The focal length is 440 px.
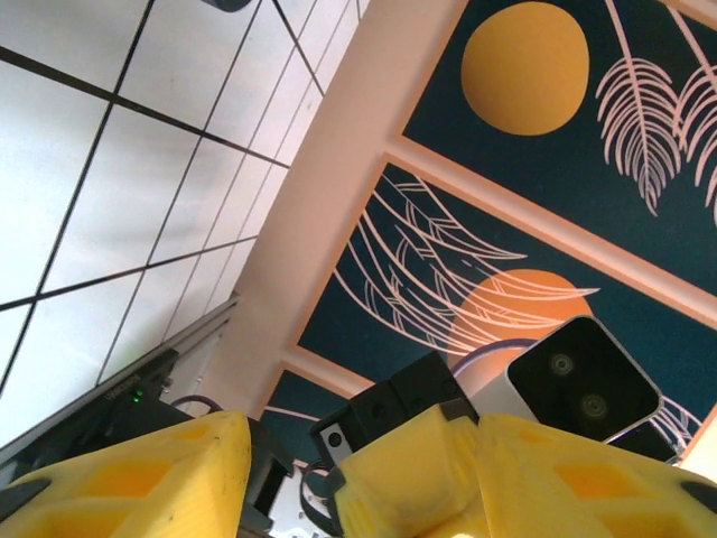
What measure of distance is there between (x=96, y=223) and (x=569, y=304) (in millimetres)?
634

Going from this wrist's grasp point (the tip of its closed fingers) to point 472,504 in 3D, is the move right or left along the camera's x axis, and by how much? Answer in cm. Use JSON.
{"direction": "right", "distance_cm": 2.6}

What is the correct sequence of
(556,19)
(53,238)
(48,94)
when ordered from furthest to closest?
(556,19)
(53,238)
(48,94)

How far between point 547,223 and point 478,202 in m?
0.10

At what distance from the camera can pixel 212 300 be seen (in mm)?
533

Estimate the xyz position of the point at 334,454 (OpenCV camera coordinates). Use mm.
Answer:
(-9, 78, 189)

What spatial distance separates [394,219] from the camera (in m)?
0.65

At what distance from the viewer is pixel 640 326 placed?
0.66 m

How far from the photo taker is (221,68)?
271 mm

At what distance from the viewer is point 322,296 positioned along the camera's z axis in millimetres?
672

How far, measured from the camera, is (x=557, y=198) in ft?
2.10

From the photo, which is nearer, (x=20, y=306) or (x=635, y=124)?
(x=20, y=306)

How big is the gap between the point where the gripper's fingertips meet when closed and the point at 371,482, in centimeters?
3.0

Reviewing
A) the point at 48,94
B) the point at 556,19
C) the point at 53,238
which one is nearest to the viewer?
the point at 48,94

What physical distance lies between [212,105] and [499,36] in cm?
48.8

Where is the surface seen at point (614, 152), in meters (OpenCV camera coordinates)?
(0.368, -0.169, 0.627)

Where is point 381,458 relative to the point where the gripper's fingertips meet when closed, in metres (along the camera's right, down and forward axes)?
(0.005, 0.017, 0.027)

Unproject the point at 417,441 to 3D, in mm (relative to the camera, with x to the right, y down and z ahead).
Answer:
(17, 46, 120)

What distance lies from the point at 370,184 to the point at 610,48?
0.38m

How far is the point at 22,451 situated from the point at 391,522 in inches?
10.51

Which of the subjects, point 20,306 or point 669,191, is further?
point 669,191

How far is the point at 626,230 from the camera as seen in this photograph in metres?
0.64

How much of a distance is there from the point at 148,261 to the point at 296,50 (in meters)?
0.22

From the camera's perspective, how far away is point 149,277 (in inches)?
12.67

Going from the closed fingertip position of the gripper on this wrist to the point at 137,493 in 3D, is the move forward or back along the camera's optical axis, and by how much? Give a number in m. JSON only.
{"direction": "back", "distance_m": 0.029}

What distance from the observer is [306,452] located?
0.70 meters

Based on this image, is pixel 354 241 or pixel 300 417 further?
pixel 300 417
